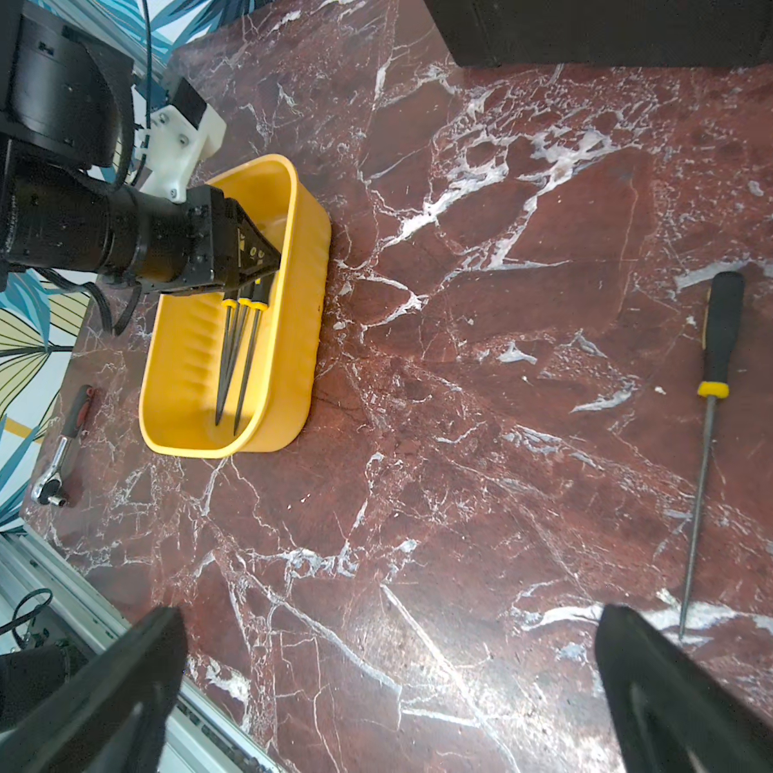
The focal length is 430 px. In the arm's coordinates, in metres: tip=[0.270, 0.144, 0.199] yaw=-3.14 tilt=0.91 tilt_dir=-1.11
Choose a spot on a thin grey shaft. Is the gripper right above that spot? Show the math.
Thin grey shaft: at (710, 411)
Spot straight below the gripper: (553, 575)
Offset right in the picture ≈ 0.088 m
Offset up in the picture ≈ 0.077 m
Picture right, in the arm's axes = (cos(yaw), sin(yaw)) = (cos(-3.14), sin(-3.14)) = (-1.000, -0.002)
Picture up, in the arm's axes = (-sin(yaw), cos(yaw)) = (0.002, -1.000)
Move = offset right * picture right + offset up * picture up = 0.088 * (-1.000, -0.002) + 0.077 * (0.002, -1.000) = (-0.088, -0.077) m
Target = tip + move = (0.270, 0.144) + (-0.088, -0.077) = (0.182, 0.067) m
Distance to move = sqrt((-0.088)^2 + (-0.077)^2) = 0.117 m
Lined up (within 0.02 m)? 0.117 >= 0.02, so no
